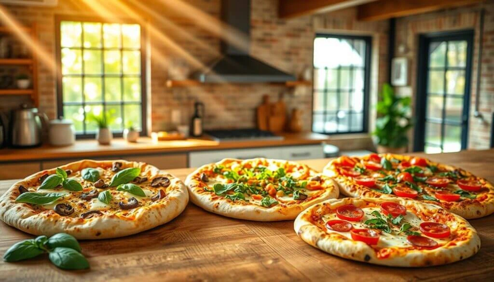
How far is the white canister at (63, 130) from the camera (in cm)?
431.2
